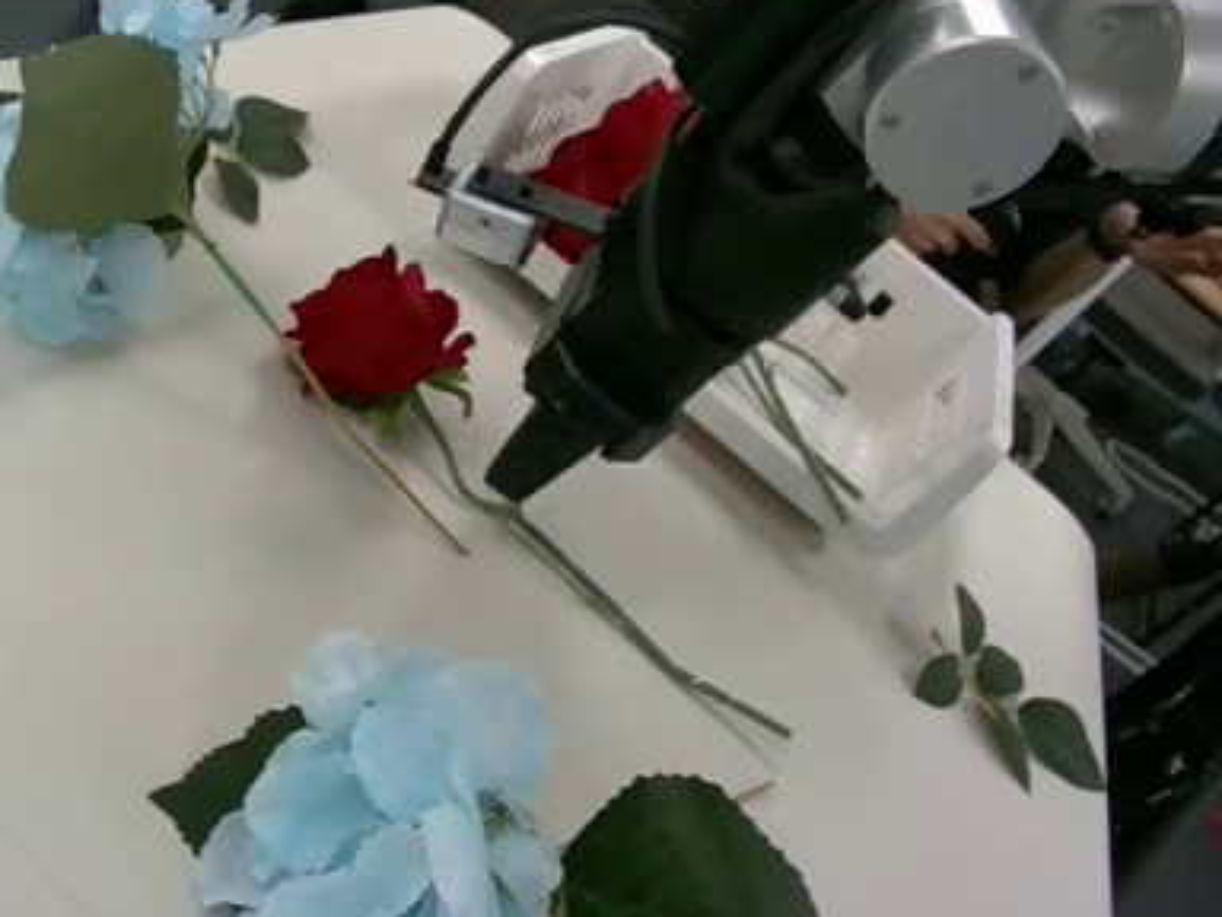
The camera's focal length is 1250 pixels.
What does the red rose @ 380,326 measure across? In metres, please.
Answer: It measures about 0.072 metres.
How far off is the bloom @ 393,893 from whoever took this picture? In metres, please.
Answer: 0.340 metres from the camera.
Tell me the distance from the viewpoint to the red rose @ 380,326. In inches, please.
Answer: Somewhere near 22.4 inches.
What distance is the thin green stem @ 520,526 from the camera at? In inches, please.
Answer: I'd say 23.9 inches.
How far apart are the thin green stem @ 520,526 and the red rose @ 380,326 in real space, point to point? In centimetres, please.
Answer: Looks like 12.3 centimetres.
